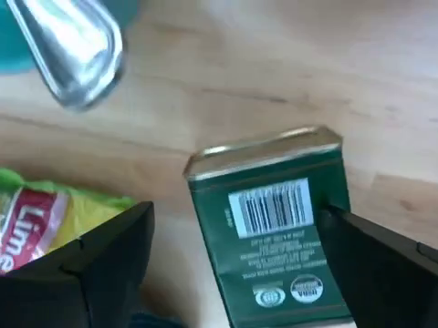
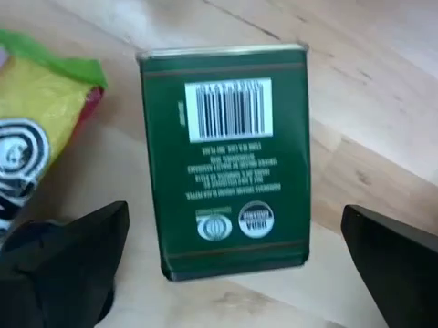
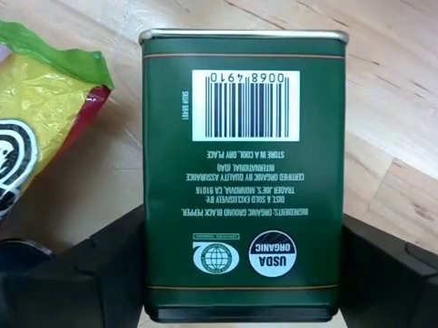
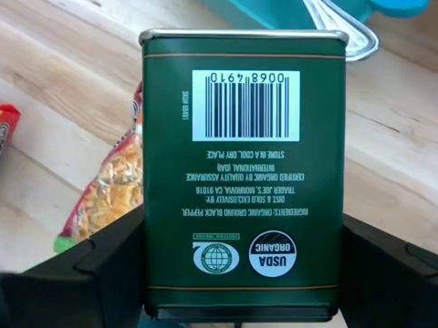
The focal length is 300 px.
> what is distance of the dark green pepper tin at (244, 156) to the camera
7.9 cm
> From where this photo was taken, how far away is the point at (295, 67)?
7.9 cm
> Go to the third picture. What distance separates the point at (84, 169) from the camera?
10.9 cm
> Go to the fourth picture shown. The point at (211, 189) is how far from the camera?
7.9 cm
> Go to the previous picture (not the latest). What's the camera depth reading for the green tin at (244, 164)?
7.9 cm
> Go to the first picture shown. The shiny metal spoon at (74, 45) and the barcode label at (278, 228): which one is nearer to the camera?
the shiny metal spoon
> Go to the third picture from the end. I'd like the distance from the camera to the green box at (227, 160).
10.2 cm
